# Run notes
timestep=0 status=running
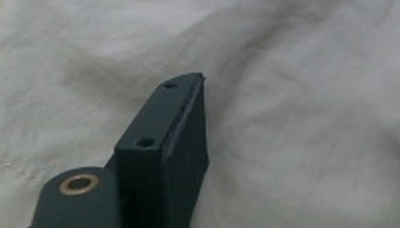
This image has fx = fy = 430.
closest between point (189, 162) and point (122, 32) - point (189, 162)
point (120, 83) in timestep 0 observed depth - 10.5 cm
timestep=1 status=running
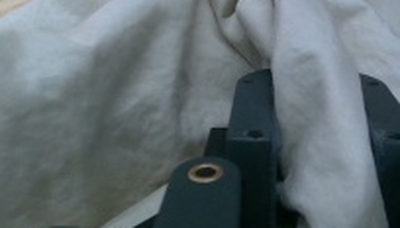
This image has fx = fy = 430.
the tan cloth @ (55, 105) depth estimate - 9.2 cm
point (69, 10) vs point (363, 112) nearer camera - point (363, 112)
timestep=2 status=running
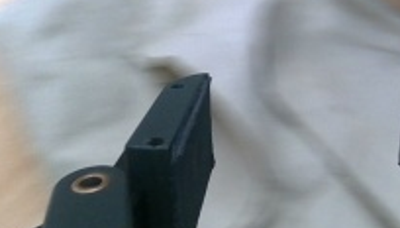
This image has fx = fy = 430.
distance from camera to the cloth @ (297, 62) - 23.6 cm
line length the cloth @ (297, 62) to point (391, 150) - 7.1 cm
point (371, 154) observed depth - 20.5 cm
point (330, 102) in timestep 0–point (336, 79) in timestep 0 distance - 0.7 cm
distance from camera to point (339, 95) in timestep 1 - 7.9 cm
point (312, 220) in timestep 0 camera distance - 8.9 cm
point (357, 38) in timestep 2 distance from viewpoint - 24.1 cm
